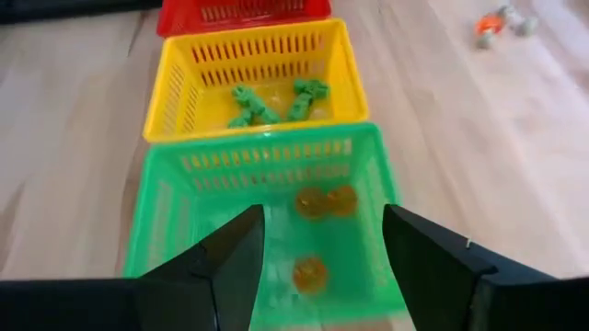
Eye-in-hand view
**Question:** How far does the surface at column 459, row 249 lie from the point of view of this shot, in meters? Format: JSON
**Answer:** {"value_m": 0.07}

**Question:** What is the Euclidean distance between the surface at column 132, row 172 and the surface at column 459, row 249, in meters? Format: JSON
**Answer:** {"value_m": 0.26}

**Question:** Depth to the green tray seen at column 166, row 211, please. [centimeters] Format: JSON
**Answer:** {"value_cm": 19}

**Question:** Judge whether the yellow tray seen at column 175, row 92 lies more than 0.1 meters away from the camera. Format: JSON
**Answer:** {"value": true}

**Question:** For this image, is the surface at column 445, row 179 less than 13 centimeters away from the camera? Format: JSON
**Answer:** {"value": false}

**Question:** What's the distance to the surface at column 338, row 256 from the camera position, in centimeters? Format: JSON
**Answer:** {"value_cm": 21}

